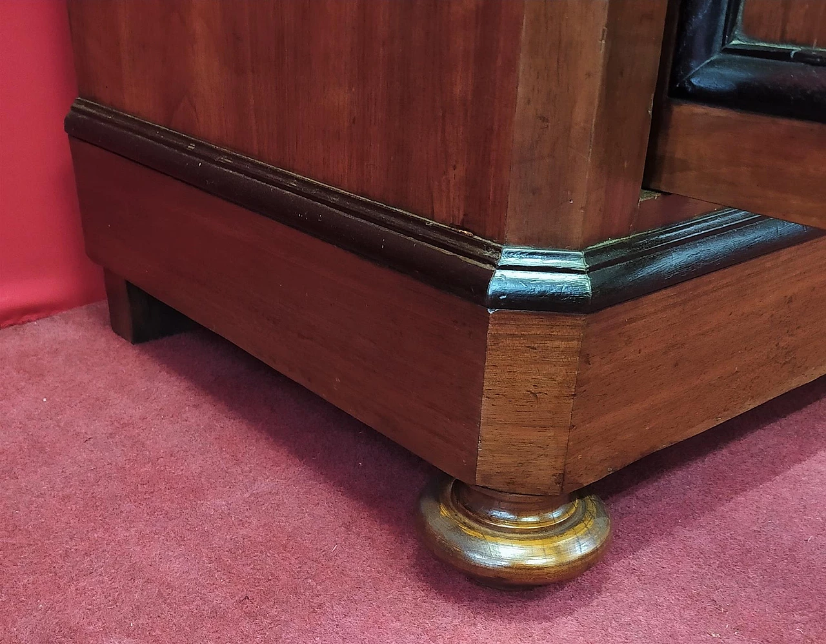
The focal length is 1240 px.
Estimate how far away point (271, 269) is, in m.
0.797
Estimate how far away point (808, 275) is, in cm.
77.8
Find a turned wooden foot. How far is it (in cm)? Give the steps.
Location: (511, 533)
Edge pixels: (419, 520), (607, 545)
Apparent size = √((607 − 419)² + (545 − 520)²) = 190 px
Real size ≈ 11.0 cm
Depth = focal length × real size / apparent size = 1240 × 11.0 / 190 = 71.8 cm
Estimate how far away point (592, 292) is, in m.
0.636
